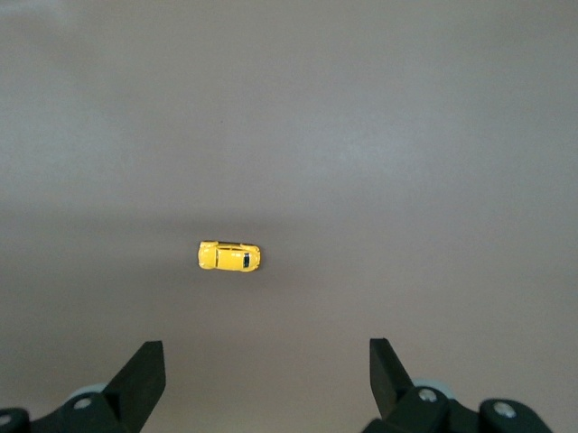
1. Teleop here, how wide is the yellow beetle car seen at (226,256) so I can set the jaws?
4.5 centimetres.
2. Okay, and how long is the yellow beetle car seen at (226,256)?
10.1 centimetres.
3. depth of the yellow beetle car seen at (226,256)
57.2 centimetres.
